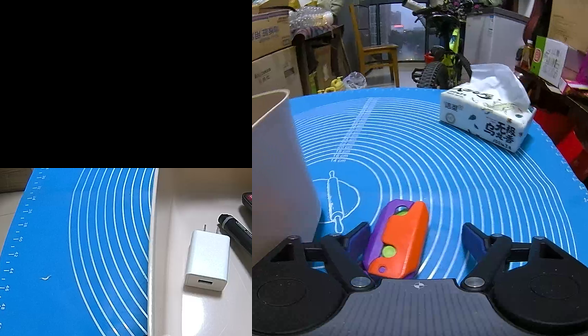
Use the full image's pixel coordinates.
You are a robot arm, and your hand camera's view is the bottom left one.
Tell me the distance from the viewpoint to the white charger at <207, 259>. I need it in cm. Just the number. 22.2
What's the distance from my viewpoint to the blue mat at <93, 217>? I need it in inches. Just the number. 10.7
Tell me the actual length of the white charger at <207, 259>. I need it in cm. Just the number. 5.1
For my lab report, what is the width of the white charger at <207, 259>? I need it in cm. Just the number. 3.6
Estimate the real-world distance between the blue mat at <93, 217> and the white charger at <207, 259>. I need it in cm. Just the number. 13.2
